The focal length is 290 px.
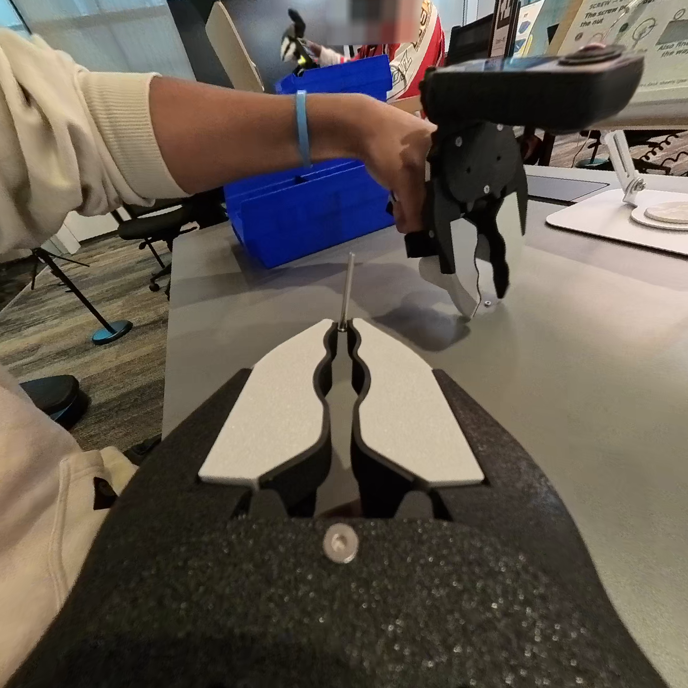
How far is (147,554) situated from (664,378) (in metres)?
0.287

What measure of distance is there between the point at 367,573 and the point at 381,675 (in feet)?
0.035

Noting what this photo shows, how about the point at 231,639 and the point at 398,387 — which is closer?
the point at 231,639

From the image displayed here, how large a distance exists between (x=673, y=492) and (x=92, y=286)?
3701 millimetres

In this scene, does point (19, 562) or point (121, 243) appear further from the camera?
point (121, 243)

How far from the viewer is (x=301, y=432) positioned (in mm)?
73

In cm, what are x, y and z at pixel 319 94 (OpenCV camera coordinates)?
(-2.2, -22.5, 26.1)

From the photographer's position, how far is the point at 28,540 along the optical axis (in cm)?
22.6

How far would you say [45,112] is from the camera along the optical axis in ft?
0.755

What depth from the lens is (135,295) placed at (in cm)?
240.0

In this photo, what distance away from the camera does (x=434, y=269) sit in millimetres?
267

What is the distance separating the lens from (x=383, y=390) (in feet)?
0.285

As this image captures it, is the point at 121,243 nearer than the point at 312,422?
No

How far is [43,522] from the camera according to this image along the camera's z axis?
0.243 metres

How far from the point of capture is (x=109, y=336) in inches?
73.61

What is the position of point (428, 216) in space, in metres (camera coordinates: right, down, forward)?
(0.065, -0.098, 0.222)

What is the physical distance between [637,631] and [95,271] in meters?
4.165

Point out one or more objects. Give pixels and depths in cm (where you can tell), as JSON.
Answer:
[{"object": "grey table", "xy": [558, 372], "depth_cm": 21.1}, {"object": "nut", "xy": [487, 304]}]
